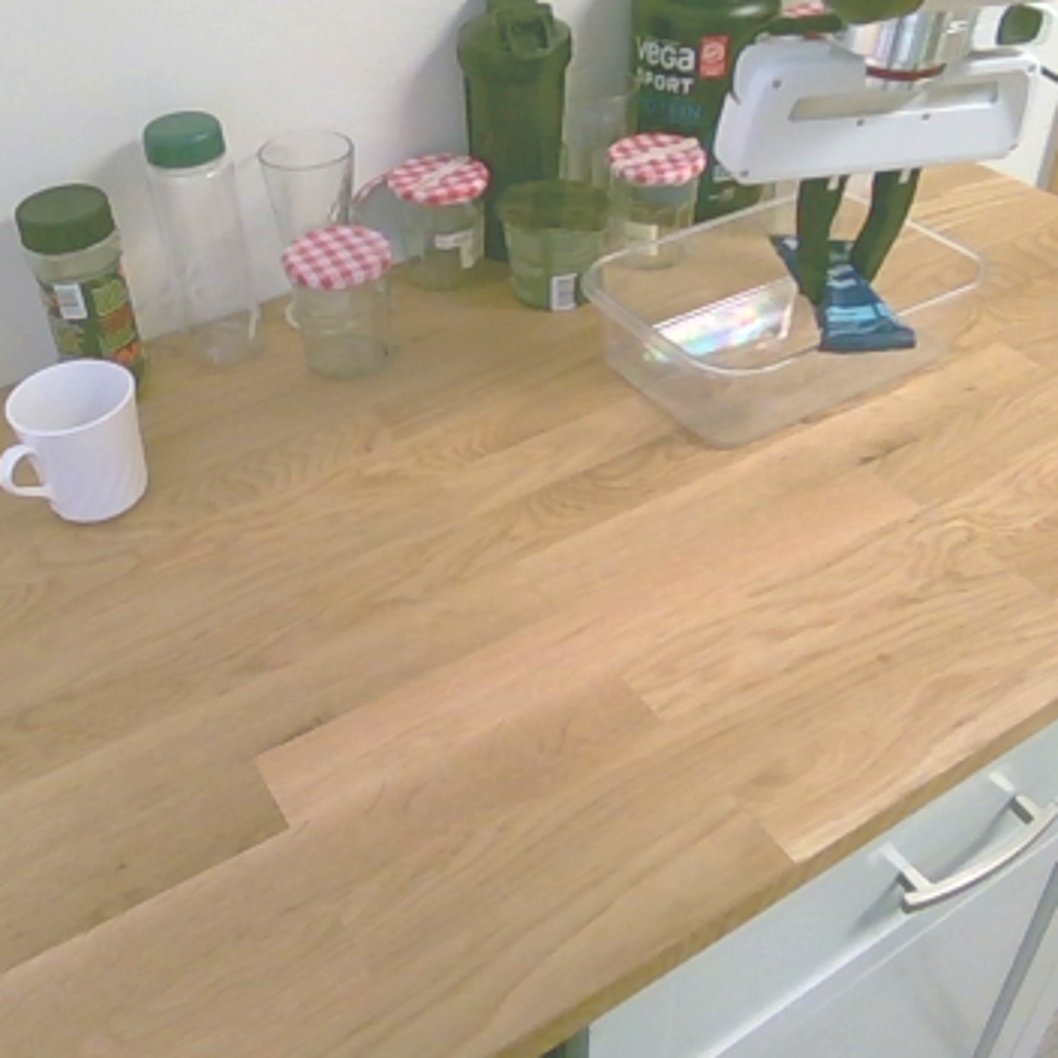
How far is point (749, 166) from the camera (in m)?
0.711
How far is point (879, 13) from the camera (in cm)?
54.9
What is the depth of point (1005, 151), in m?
0.747
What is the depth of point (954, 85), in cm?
71.3
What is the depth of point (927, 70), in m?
0.687
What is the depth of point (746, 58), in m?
0.685
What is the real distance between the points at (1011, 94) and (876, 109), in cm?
8.8
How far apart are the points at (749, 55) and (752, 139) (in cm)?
4.8
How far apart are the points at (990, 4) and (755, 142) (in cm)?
15.6
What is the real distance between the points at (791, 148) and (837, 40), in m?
0.065
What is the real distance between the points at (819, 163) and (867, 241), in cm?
8.7
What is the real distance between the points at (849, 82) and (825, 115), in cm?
2.2
